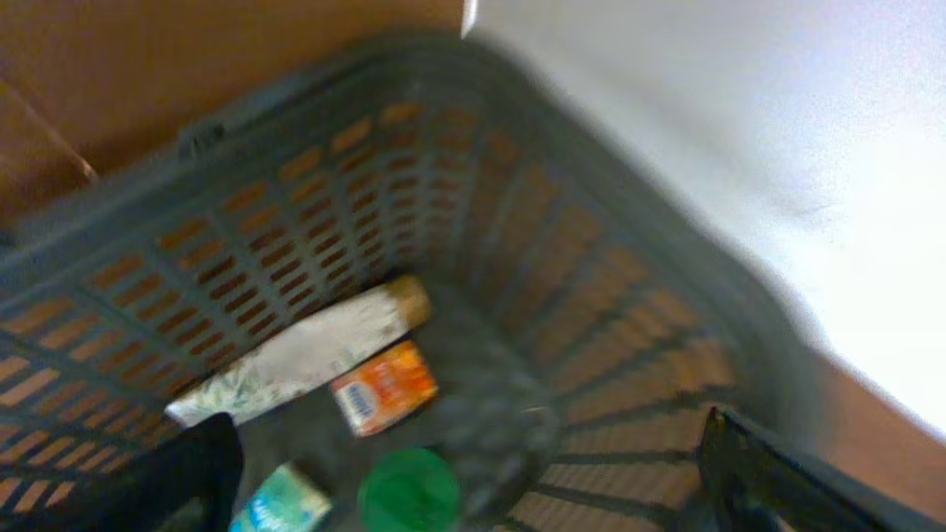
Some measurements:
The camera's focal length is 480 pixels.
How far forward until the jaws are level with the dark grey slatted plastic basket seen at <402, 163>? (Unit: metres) 0.27
